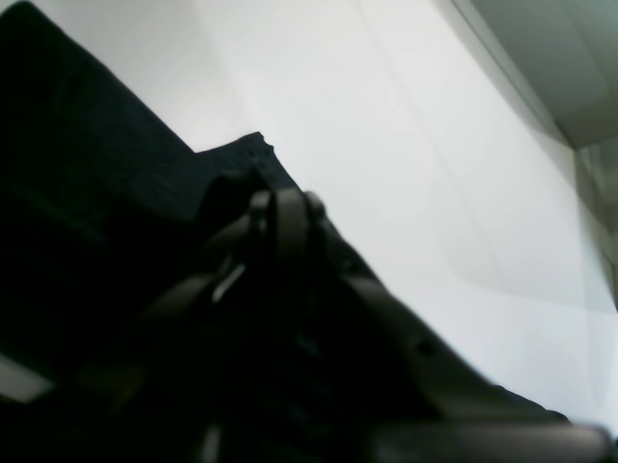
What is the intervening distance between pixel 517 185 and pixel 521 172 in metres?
0.03

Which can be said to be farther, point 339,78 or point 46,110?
point 339,78

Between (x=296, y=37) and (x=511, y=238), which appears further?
(x=511, y=238)

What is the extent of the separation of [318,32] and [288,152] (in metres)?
0.15

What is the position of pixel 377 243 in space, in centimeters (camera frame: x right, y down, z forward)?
(6.1, 1.1, 32.6)

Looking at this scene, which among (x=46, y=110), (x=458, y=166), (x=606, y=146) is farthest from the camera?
(x=606, y=146)

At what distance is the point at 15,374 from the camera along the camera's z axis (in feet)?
0.48

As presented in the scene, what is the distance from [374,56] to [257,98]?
0.19 metres

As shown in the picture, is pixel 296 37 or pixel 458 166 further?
pixel 458 166

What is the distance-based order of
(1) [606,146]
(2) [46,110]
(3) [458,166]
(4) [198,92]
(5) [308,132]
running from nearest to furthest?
(2) [46,110], (4) [198,92], (5) [308,132], (3) [458,166], (1) [606,146]

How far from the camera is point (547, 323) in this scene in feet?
1.63

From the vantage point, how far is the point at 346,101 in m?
0.35

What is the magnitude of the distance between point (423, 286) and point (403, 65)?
26.7cm

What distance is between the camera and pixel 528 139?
62.2 centimetres

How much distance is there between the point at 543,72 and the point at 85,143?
2.583ft

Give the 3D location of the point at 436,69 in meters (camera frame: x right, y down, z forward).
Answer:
(0.170, -0.219, 0.487)

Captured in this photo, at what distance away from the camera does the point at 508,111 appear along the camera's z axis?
600mm

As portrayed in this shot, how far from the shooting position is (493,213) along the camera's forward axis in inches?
18.86

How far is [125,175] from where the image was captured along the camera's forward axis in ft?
0.64

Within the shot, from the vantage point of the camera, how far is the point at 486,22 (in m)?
0.65

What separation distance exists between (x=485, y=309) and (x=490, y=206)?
14.5 centimetres

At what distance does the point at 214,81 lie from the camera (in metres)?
0.26

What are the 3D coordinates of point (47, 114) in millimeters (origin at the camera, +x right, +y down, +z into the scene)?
(-139, -63, 175)
